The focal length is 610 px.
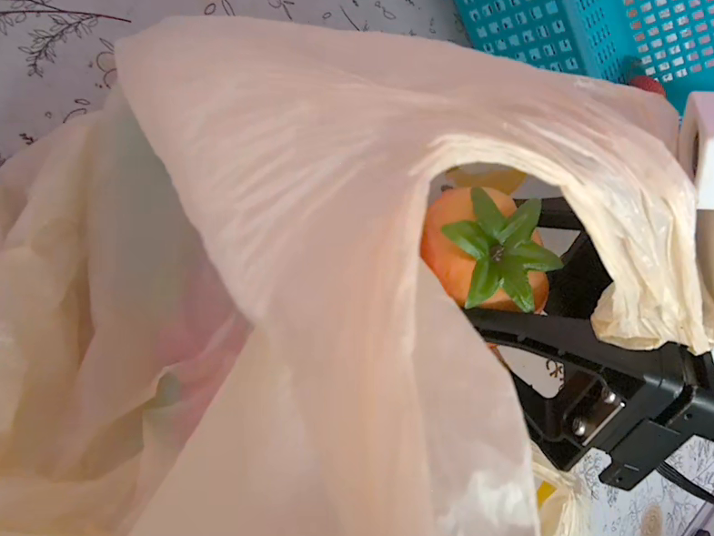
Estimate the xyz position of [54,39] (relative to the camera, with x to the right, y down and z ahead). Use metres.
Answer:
(-0.112, -0.085, 0.280)

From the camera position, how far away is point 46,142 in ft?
0.866

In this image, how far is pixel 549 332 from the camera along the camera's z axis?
0.205m

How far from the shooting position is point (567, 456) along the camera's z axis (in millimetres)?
224

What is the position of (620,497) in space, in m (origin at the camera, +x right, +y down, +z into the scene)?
(0.224, 0.185, 0.491)

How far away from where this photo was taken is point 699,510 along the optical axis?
57.4 centimetres

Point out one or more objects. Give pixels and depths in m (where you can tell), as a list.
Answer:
- film [252, 369]
- orange-pink strawberry [484, 257]: 0.219 m

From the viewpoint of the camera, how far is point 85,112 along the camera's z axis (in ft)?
0.935

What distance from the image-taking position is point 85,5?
286 millimetres

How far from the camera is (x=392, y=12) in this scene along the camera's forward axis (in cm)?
37.1

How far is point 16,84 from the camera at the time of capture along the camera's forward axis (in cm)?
27.4
